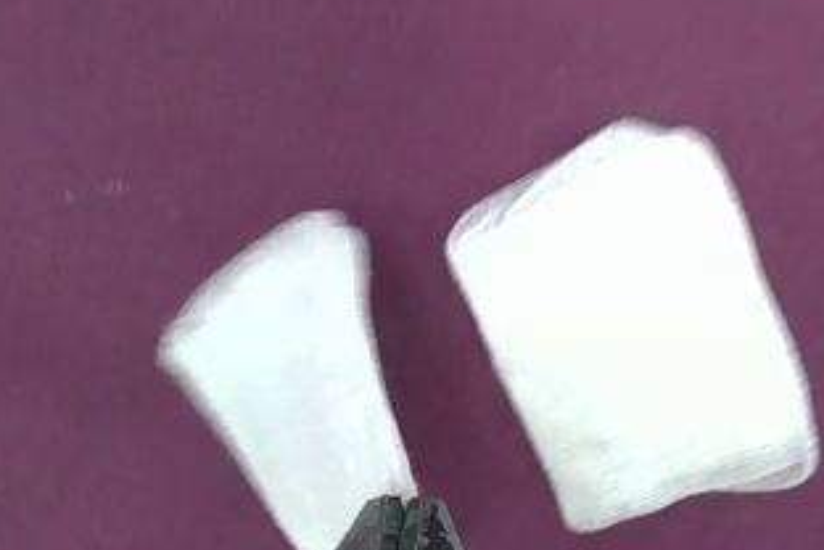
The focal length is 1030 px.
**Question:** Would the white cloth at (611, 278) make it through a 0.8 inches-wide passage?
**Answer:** Nope

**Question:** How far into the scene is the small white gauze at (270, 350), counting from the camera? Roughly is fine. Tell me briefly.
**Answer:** I'd say 8 inches.

